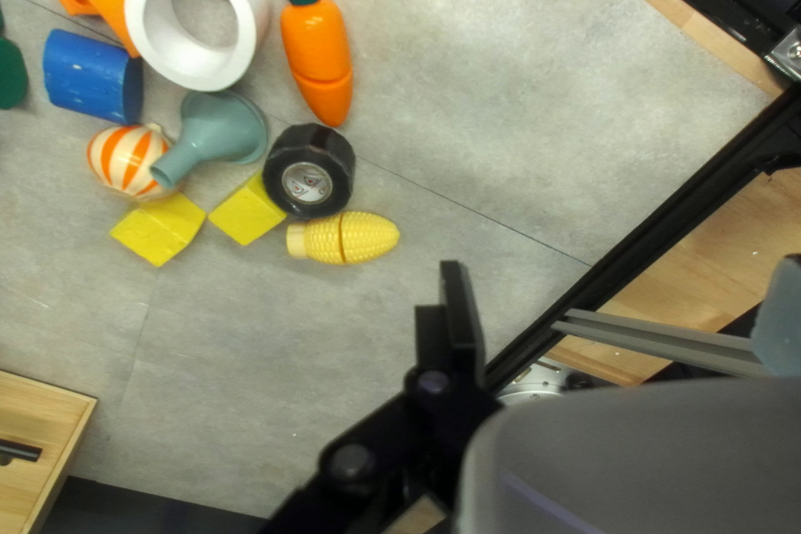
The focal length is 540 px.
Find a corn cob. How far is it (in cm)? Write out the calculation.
Pixel: (343, 238)
Endpoints: (286, 237), (400, 237)
Size in pixels = 400 − 286 = 114 px
Actual size ≈ 7.9 cm
Depth = focal length × actual size ÷ size in pixels = 540 × 7.9 ÷ 114 = 37.4 cm
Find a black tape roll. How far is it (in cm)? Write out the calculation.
Pixel: (308, 171)
Endpoints: (266, 159), (352, 182)
Size in pixels = √((352 − 266)² + (182 − 159)²) = 89 px
Actual size ≈ 5.4 cm
Depth = focal length × actual size ÷ size in pixels = 540 × 5.4 ÷ 89 = 32.8 cm
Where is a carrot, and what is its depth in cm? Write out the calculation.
Pixel: (317, 58)
Endpoints: (290, 68), (351, 56)
Size in pixels = √((351 − 290)² + (68 − 56)²) = 62 px
Actual size ≈ 3.3 cm
Depth = focal length × actual size ÷ size in pixels = 540 × 3.3 ÷ 62 = 28.7 cm
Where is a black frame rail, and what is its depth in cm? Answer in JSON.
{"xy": [663, 221], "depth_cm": 36.8}
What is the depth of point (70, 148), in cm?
35.5
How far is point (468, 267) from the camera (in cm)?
42.1
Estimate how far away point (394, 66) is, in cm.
31.3
